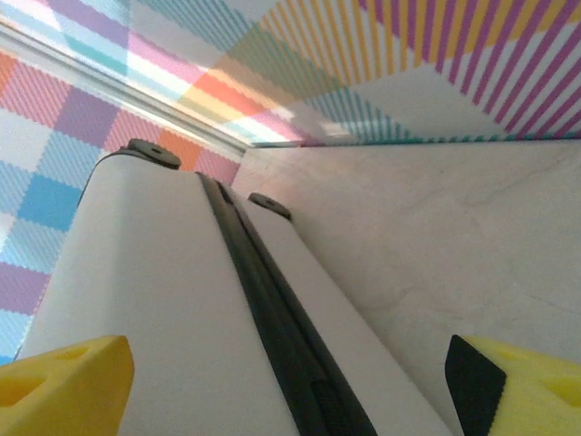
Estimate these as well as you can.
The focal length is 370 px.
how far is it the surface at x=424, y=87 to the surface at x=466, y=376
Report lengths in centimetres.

20.5 centimetres

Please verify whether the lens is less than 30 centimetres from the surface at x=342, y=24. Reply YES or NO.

YES

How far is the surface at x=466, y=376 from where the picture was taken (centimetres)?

8.5 centimetres

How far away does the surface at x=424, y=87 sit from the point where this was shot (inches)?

9.5 inches

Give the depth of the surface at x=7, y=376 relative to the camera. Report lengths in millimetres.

70 millimetres

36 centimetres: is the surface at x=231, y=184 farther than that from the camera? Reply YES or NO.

YES

